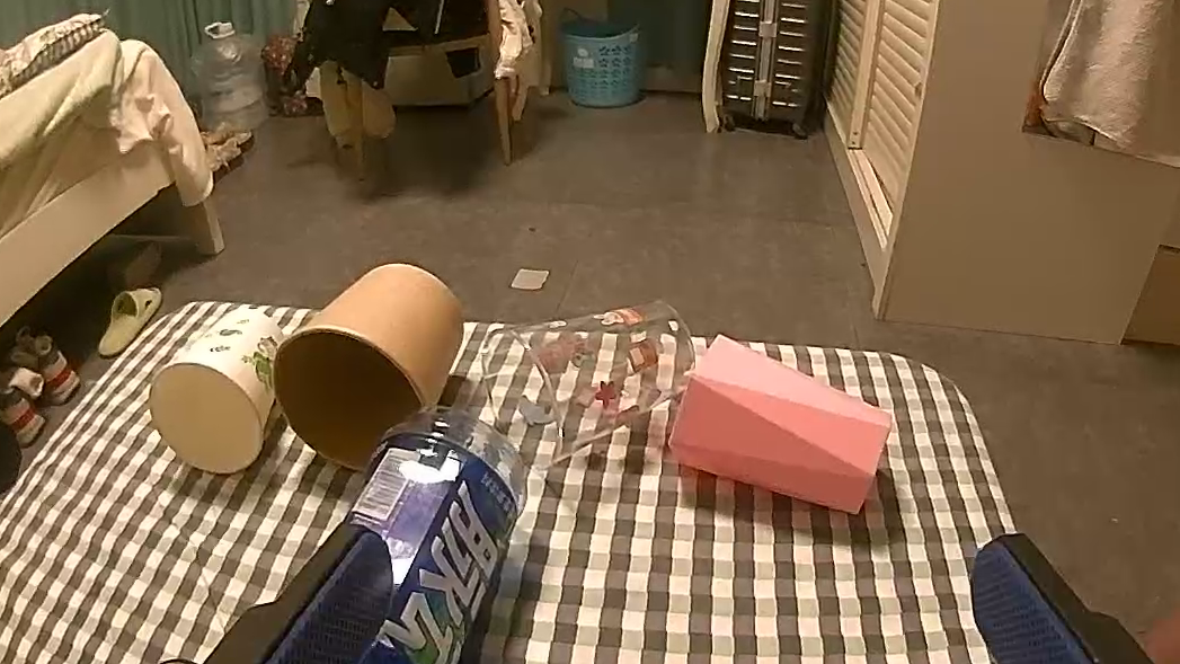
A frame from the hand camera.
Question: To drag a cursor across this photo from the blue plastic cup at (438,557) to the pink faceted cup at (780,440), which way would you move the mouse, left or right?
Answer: right

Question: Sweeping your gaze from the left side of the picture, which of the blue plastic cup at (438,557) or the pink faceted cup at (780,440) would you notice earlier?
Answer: the blue plastic cup

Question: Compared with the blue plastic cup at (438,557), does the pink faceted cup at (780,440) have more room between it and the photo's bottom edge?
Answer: yes

